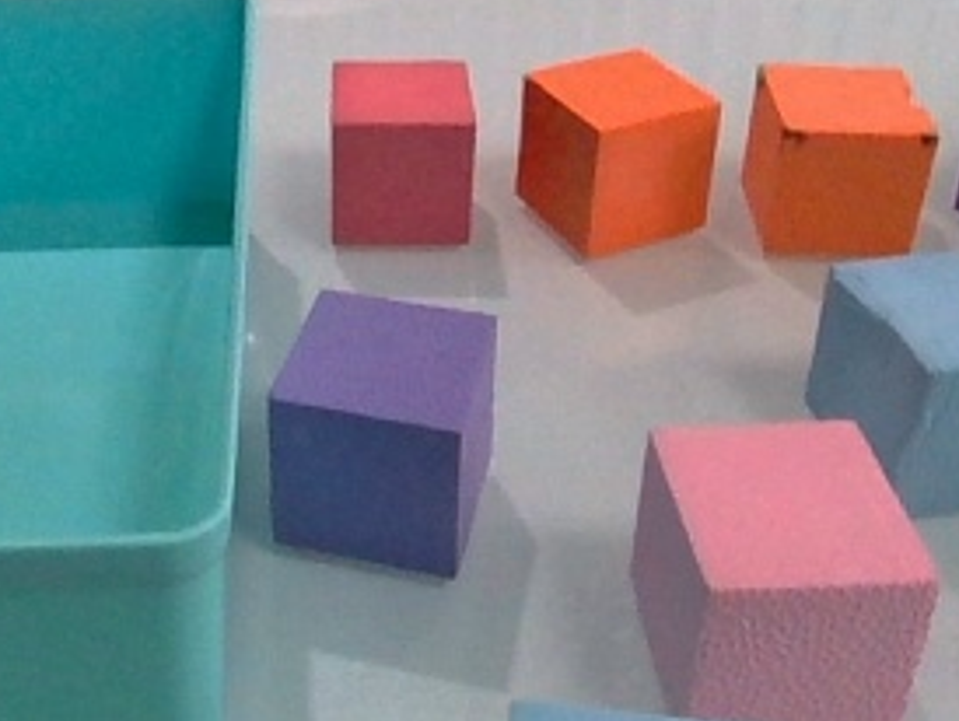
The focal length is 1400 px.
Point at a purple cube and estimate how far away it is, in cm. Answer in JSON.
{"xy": [383, 393], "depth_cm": 41.0}
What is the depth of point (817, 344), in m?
0.481
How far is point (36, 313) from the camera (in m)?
0.555
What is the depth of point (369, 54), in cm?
76.0
